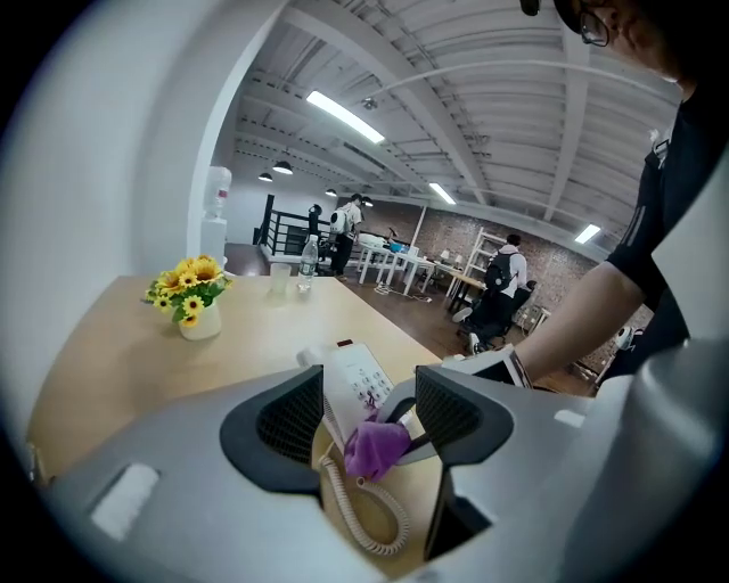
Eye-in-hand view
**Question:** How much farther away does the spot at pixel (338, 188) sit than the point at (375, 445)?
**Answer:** 555.8 cm

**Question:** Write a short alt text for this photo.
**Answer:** A gripper reaches over a wooden table in a large open room with people in the background.

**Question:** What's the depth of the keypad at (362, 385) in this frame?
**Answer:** 29.8 cm

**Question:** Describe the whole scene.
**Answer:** A gripper's dark jaws are over a light wooden table that holds a corded phone, a purple object, a pot of yellow flowers, a bottle and a cup. A person in dark clothing leans in at the right. Behind them is a spacious room with a white beamed ceiling, white tables, a brick wall and other people.

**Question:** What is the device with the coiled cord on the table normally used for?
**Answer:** Making and receiving calls

